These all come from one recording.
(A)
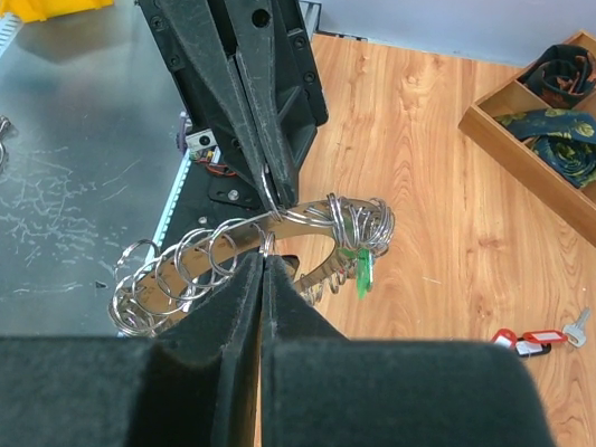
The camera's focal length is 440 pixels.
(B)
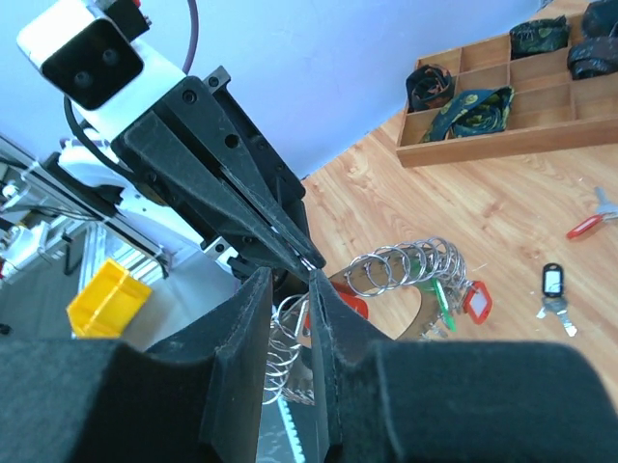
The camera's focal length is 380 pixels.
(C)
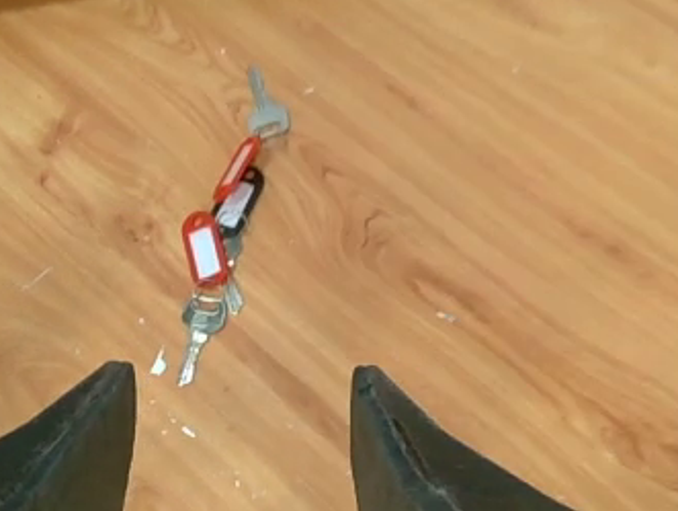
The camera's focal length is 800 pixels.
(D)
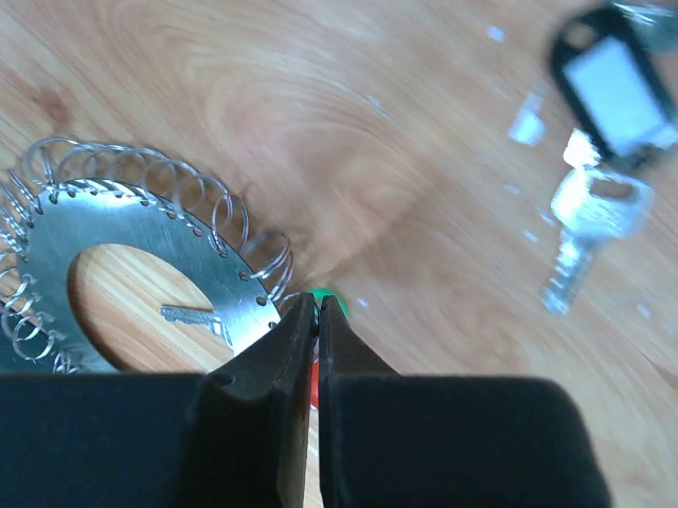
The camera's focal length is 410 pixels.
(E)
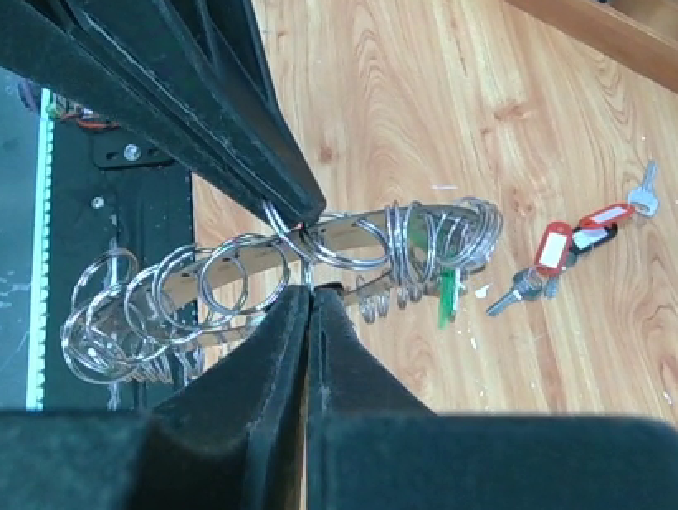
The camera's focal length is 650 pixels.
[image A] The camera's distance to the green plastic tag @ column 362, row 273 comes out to 19 cm.
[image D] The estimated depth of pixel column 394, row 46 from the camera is 13 cm.
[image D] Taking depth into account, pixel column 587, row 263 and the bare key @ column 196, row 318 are 16 cm apart.
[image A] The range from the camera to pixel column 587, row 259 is 56 cm.
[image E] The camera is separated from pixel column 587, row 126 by 57 cm.
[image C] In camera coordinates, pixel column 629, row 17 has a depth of 51 cm.
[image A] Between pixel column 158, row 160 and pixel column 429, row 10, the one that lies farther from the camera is pixel column 429, row 10.
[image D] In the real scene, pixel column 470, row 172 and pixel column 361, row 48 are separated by 5 cm, point to point.
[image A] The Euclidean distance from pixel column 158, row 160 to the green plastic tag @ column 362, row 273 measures 46 cm.
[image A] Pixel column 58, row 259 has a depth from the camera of 51 cm.
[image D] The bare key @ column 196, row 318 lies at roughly 19 cm from the camera.
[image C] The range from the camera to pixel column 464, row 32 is 51 cm.
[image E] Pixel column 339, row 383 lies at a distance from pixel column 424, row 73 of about 53 cm.
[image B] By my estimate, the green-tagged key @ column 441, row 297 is 21 cm from the camera.
